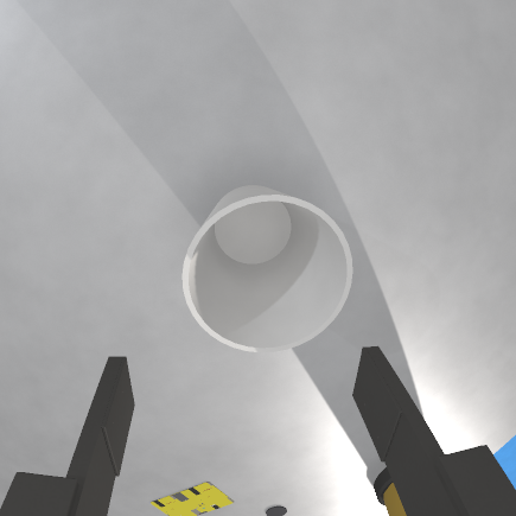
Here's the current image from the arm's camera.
1. From the tips of the fingers, how far forward along the approach axis is the card at (x=192, y=502)? A rough figure will do. Reply in plain English.
167 mm in the pointing direction.
2. From the tips of the fingers, how far forward along the approach axis is the cup at (x=266, y=271)? A rough figure will do. Reply in plain English.
146 mm in the pointing direction.
3. From the tips of the fingers, how far forward along the approach axis is the coin at (x=275, y=511)? A rough figure will do. Reply in plain English.
165 mm in the pointing direction.
4. From the tips of the fingers, how far forward along the approach axis is the spot at (x=284, y=171)? A rough figure will do. Reply in plain English.
161 mm in the pointing direction.
5. From the tips of the fingers, how far forward along the approach axis is the spot at (x=363, y=239)? A rough figure will do. Reply in plain English.
161 mm in the pointing direction.
6. From the tips of the fingers, how far forward along the approach axis is the spot at (x=183, y=444)? A rough figure will do. Reply in plain English.
166 mm in the pointing direction.
